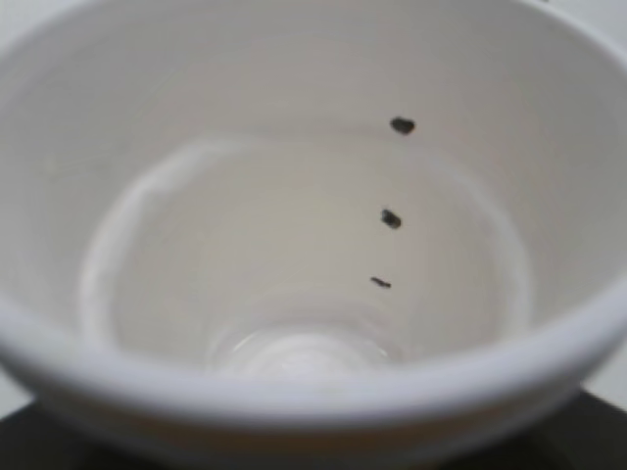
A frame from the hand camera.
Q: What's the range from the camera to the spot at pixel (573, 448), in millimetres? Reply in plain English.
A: The distance between the lens and the spot at pixel (573, 448) is 56 mm.
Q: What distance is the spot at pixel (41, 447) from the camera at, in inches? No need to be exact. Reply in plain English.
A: The camera sees the spot at pixel (41, 447) at a depth of 2 in.
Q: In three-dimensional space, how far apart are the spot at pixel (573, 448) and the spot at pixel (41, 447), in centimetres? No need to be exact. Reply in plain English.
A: The spot at pixel (41, 447) lies at a distance from the spot at pixel (573, 448) of about 6 cm.
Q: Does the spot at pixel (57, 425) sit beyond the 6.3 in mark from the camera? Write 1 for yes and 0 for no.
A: 0
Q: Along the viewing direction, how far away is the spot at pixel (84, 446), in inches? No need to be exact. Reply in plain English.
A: The depth of the spot at pixel (84, 446) is 2 in.
